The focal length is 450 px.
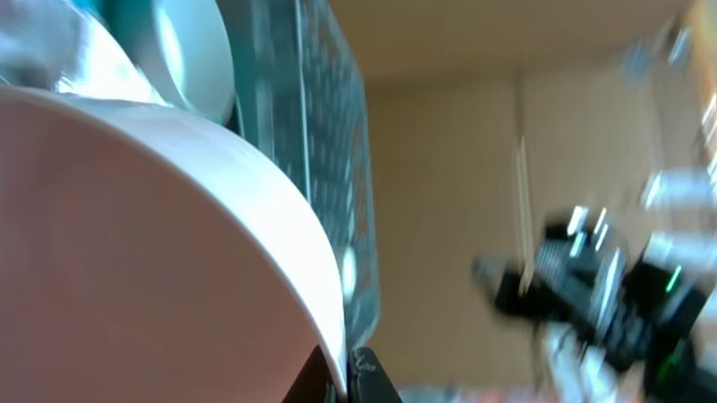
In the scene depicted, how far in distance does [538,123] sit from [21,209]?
1.173 meters

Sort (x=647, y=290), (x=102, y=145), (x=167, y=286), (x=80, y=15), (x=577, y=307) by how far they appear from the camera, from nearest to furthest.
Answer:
(x=102, y=145), (x=167, y=286), (x=80, y=15), (x=577, y=307), (x=647, y=290)

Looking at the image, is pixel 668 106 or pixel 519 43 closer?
pixel 519 43

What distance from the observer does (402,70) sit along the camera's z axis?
110.4 cm

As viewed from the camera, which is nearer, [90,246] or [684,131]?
[90,246]

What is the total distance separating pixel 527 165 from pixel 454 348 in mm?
483

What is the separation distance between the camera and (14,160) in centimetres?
10.4

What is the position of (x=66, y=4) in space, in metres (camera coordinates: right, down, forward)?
(-0.159, -0.107, 0.238)

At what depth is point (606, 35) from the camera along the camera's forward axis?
39.35 inches

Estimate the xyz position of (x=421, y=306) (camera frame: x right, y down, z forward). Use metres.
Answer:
(0.154, 0.257, 1.099)

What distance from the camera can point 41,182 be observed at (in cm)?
11.0

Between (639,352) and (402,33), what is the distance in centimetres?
71.3

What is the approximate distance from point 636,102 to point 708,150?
0.193 meters

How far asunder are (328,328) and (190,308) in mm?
69

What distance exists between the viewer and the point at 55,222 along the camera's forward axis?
119mm

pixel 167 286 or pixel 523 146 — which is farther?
pixel 523 146

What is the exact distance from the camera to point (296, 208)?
10.0 centimetres

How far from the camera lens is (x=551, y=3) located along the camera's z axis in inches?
33.91

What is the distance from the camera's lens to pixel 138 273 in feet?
0.423

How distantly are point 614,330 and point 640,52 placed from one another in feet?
3.033

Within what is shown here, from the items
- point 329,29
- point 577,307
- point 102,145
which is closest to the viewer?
point 102,145

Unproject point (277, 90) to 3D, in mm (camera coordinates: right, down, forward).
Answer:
(-84, -115, 462)

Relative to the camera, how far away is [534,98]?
1147mm
